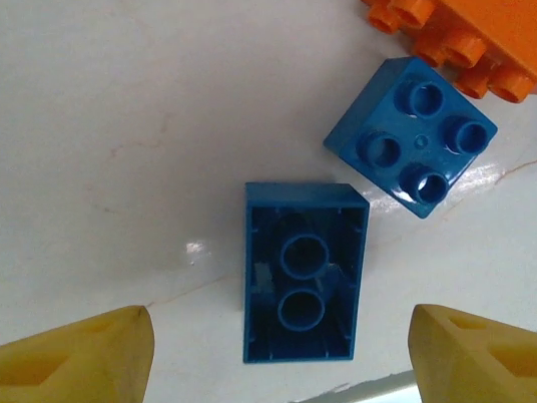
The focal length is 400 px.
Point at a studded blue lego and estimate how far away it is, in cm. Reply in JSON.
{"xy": [413, 135], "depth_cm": 10.2}
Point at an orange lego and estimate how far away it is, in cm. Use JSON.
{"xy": [490, 8], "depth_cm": 8.4}
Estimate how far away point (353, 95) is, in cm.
11.7
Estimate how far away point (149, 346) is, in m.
0.092
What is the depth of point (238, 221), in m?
0.124
